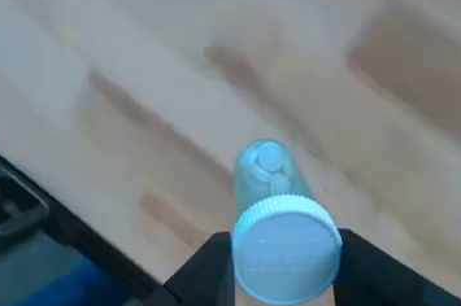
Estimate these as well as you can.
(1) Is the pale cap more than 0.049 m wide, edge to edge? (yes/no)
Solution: no
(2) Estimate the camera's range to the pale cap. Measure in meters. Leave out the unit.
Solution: 0.09
